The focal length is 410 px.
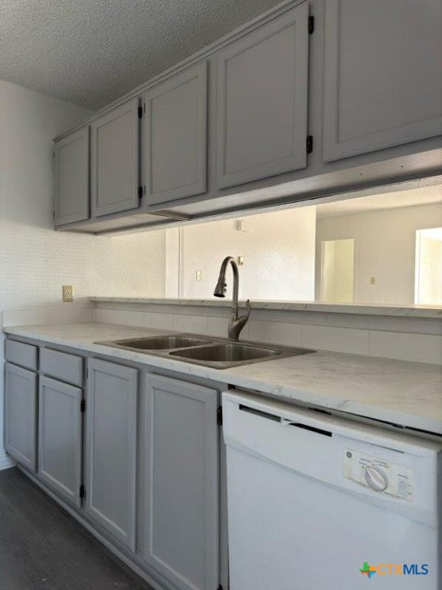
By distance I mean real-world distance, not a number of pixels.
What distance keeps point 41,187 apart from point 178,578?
7.83ft

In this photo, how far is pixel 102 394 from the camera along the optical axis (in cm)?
176

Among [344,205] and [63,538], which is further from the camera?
[344,205]

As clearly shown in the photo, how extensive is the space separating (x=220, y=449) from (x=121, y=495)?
0.64 m

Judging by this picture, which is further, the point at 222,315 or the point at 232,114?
the point at 222,315

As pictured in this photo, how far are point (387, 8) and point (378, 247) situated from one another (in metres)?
5.85

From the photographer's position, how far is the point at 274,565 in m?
1.08

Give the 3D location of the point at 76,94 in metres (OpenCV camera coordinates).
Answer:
(-0.97, -1.34, 2.77)

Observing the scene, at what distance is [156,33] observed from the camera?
2109mm

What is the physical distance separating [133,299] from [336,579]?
6.25 ft

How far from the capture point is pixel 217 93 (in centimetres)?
171

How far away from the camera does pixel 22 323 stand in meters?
2.65

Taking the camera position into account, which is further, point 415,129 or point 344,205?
point 344,205

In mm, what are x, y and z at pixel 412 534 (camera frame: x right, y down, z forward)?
(378, 472, 819)

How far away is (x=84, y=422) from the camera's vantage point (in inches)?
74.4

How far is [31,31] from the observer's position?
82.3 inches

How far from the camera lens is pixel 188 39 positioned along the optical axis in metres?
2.17

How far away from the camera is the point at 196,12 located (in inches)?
77.0

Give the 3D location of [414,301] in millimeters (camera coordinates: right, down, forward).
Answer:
(2919, 98, 6250)

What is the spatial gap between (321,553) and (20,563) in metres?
1.38

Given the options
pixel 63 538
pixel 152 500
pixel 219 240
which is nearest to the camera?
pixel 152 500

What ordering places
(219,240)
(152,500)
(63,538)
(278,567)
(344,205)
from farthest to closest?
(344,205), (219,240), (63,538), (152,500), (278,567)

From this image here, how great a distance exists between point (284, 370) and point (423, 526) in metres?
0.56
